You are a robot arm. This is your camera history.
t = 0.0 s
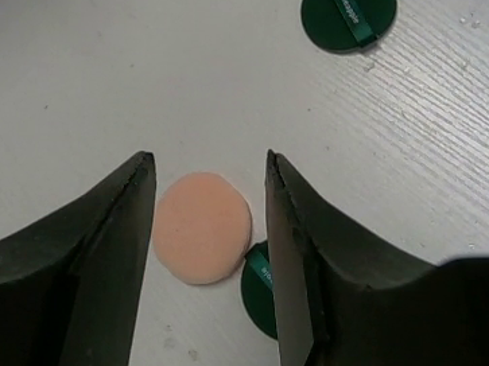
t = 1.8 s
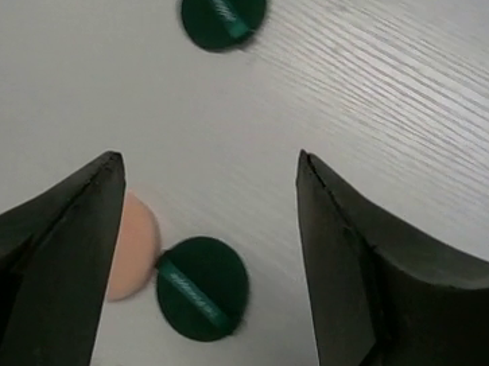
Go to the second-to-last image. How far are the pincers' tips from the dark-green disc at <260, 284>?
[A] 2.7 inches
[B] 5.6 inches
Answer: B
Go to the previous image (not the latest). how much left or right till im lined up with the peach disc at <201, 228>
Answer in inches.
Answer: left 0.4 inches
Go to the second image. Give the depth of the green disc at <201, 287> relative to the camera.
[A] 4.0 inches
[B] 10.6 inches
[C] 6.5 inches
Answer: B
